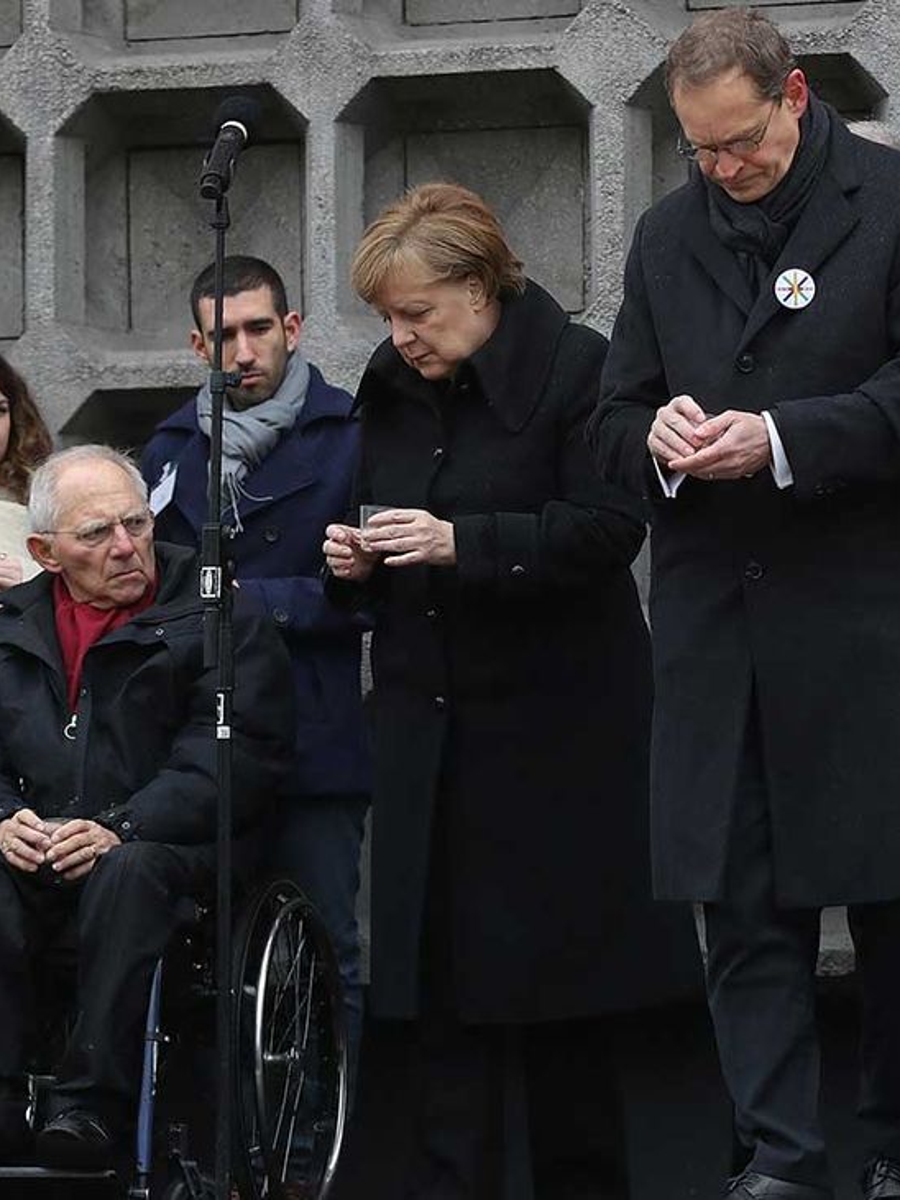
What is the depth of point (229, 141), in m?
12.88
